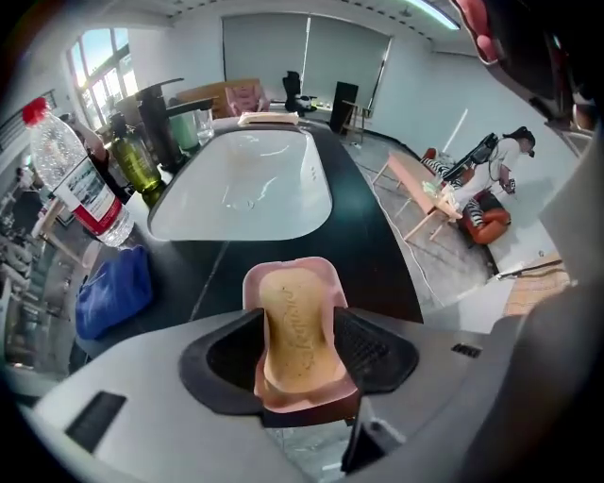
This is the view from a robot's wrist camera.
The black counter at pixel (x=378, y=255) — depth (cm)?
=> About 17.9 centimeters
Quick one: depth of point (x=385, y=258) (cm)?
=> About 17.7 centimeters
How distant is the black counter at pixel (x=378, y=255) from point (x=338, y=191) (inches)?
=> About 5.1 inches
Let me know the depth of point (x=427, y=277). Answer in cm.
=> About 111.5 centimeters
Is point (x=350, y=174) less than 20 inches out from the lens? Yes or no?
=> Yes
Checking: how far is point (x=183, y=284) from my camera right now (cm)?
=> About 12.6 centimeters
